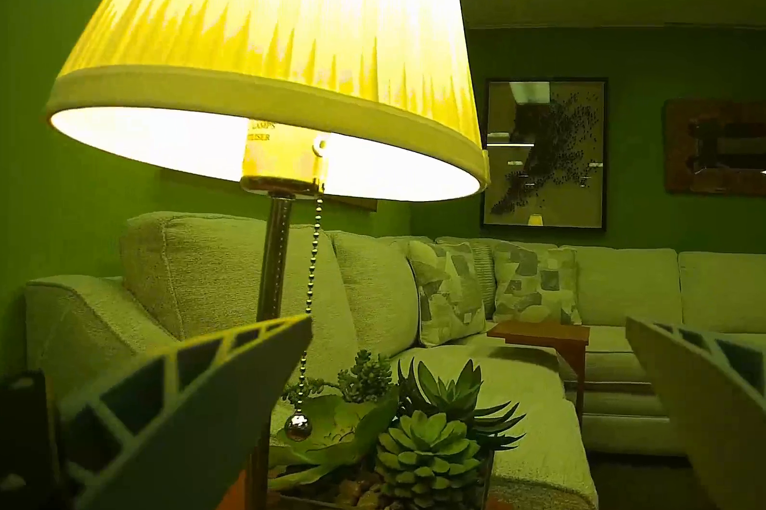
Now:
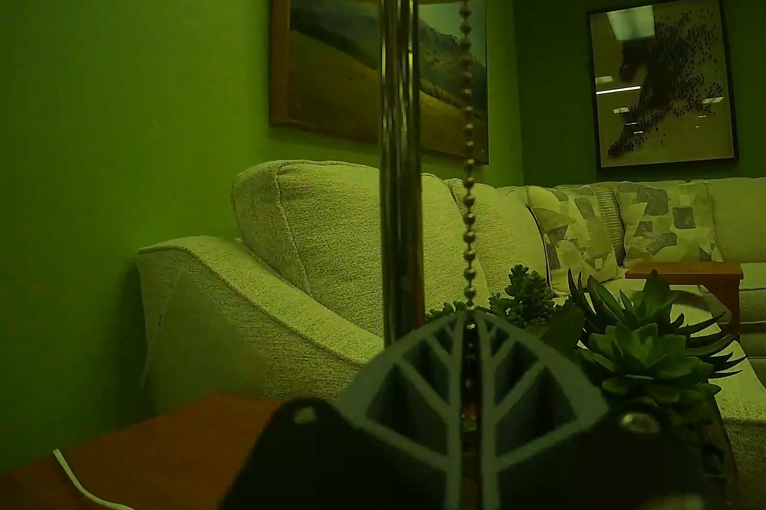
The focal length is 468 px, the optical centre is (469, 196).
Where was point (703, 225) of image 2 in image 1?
[566, 288]
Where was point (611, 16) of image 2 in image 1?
[510, 83]
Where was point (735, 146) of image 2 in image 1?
[604, 218]
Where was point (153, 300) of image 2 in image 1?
[37, 332]
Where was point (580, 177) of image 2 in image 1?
[463, 231]
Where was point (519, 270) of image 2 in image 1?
[363, 355]
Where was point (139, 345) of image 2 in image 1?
[20, 371]
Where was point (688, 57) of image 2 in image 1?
[572, 133]
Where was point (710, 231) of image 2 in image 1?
[573, 295]
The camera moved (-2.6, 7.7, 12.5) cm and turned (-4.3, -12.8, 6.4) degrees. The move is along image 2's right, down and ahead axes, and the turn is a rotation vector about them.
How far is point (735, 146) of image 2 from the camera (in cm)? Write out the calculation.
Same point in image 1: (604, 218)
Lens distortion: too large to triangulate
Estimated depth ≈ 253.3 cm
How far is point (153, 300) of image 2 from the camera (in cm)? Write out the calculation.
Same point in image 1: (37, 332)
Lens distortion: too large to triangulate
Estimated depth ≈ 70.6 cm
